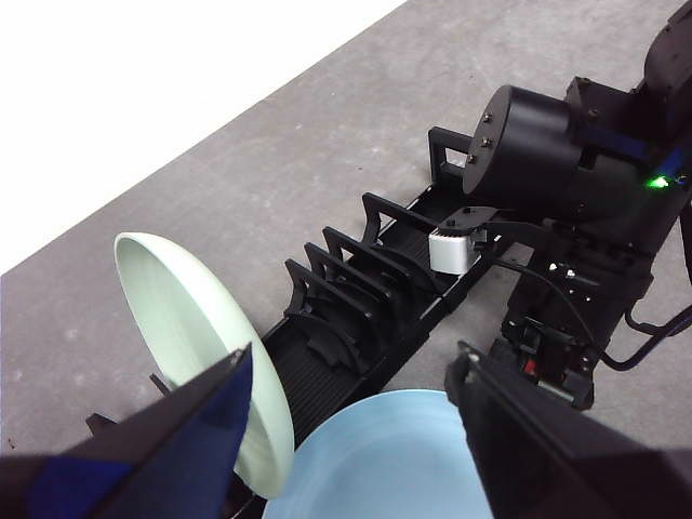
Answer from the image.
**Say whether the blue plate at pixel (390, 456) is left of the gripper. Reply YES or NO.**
NO

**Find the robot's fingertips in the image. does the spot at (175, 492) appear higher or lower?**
lower

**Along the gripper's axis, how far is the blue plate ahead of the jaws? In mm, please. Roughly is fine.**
182

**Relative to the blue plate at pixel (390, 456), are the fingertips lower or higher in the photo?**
higher

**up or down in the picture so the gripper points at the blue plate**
down

